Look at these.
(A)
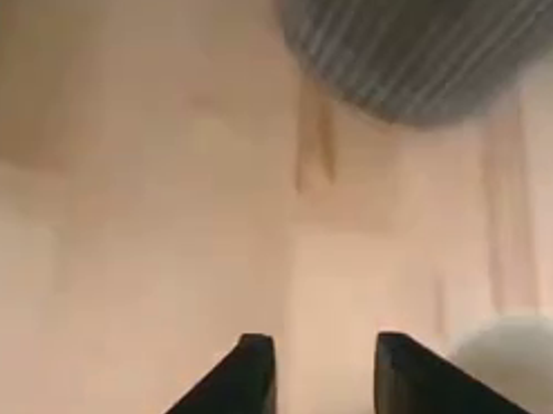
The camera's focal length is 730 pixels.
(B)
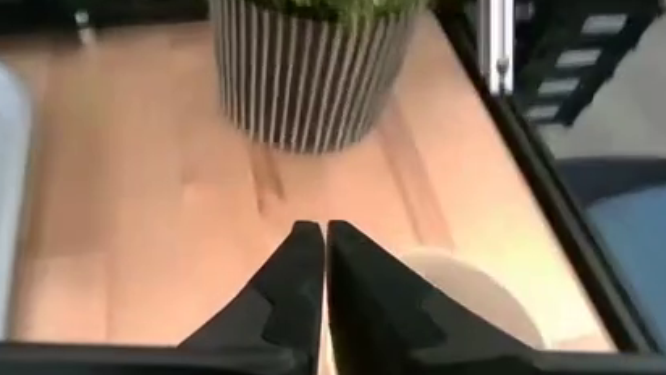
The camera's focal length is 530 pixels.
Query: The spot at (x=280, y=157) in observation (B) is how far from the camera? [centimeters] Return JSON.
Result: {"answer_cm": 35.7}
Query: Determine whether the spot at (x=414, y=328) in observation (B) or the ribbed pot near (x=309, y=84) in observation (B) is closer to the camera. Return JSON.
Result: {"answer": "spot at (x=414, y=328) in observation (B)"}
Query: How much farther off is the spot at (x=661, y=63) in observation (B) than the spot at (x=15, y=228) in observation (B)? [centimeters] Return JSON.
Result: {"answer_cm": 147.9}
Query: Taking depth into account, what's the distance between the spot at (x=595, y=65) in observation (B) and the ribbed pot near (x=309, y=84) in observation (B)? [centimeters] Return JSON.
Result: {"answer_cm": 41.6}
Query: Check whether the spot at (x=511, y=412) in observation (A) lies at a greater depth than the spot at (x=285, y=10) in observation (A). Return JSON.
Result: {"answer": false}
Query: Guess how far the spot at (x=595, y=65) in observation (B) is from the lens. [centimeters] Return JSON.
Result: {"answer_cm": 58.7}
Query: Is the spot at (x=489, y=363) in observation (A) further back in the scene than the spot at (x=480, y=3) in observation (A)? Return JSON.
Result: {"answer": false}
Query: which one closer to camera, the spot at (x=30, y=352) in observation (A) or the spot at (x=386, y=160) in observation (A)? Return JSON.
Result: {"answer": "spot at (x=30, y=352) in observation (A)"}
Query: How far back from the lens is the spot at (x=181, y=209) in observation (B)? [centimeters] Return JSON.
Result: {"answer_cm": 32.1}
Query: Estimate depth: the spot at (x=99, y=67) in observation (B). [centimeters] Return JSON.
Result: {"answer_cm": 37.7}
